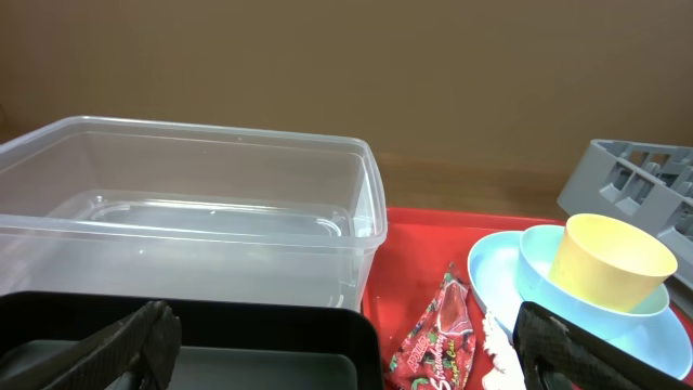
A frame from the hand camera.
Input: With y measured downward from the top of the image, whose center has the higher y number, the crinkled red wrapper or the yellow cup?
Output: the crinkled red wrapper
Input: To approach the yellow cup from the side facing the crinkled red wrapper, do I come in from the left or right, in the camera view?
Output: left
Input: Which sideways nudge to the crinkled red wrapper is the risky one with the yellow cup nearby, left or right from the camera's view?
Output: right
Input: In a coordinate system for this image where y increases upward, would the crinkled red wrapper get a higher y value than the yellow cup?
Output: no
